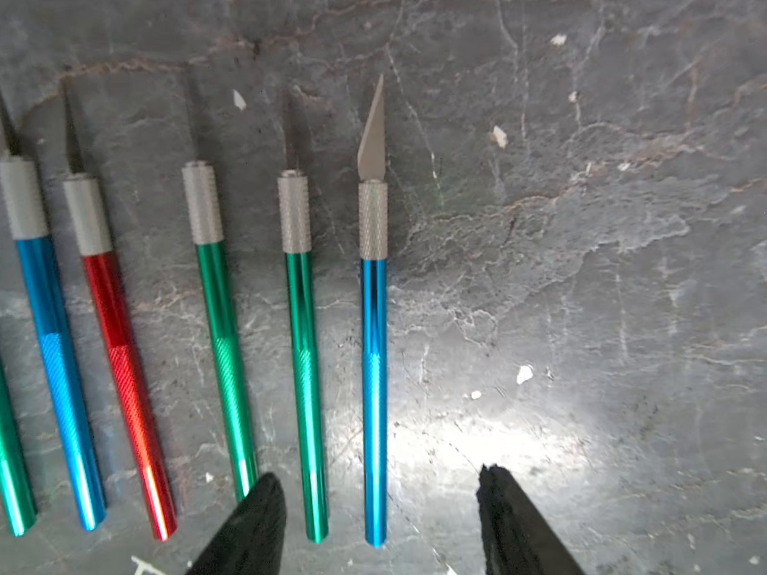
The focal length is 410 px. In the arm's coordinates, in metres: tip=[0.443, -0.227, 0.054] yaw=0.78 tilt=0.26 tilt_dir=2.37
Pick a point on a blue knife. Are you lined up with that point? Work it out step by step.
Blue knife: pixel (375, 361)
Where the gripper would land: (384, 416)
Offset right in the image ≈ -0.003 m
Offset up in the image ≈ 0.017 m
Image right, in the arm's axes = (cos(yaw), sin(yaw)) = (cos(0.78), sin(0.78)) = (0.711, 0.703)
Image up, in the arm's axes = (-sin(yaw), cos(yaw)) = (-0.703, 0.711)
Move = offset right × image right + offset up × image up = -0.003 × (0.711, 0.703) + 0.017 × (-0.703, 0.711) = (-0.014, 0.010) m
Target = tip + move = (0.443, -0.227) + (-0.014, 0.010) = (0.429, -0.217) m
Distance to move = √((-0.014)² + 0.010²) = 0.017 m
Lined up (within 0.02 m)? 0.017 < 0.02, so yes
